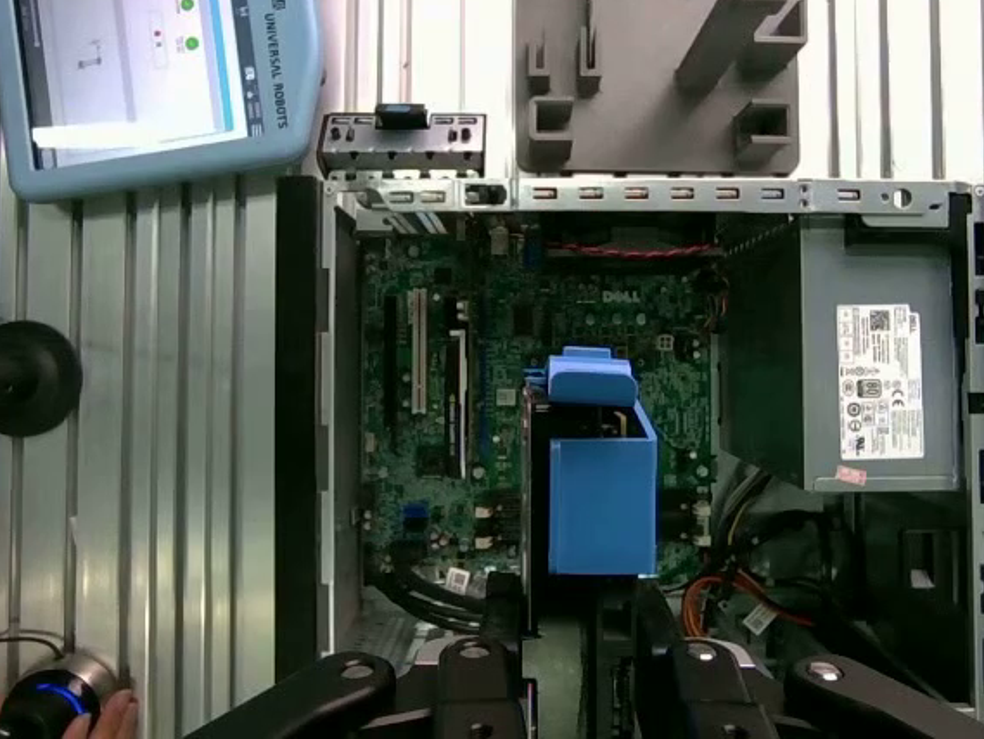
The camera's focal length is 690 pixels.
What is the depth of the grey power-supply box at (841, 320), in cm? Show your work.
Real size: about 13.5 cm
Edge pixels: (841, 218), (841, 488)
Apparent size = 488 - 218 = 270 px
Distance from the camera = focal length * real size / apparent size = 690 * 13.5 / 270 = 34.5 cm
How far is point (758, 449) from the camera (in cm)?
41.0
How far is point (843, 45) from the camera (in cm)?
51.0
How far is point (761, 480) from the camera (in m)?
0.464
